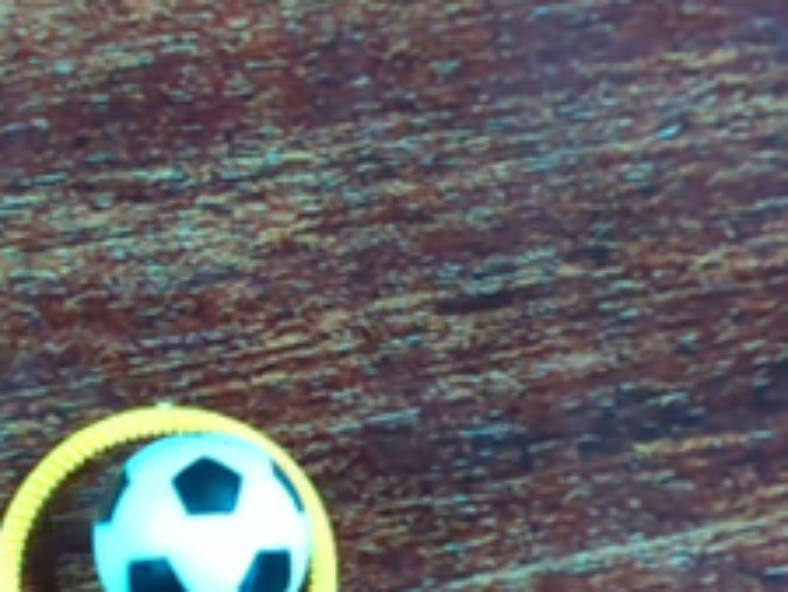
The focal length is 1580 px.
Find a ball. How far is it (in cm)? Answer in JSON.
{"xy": [204, 520], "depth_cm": 24.0}
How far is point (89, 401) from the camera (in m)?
0.271
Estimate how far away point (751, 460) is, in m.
0.278
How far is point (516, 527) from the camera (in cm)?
27.6
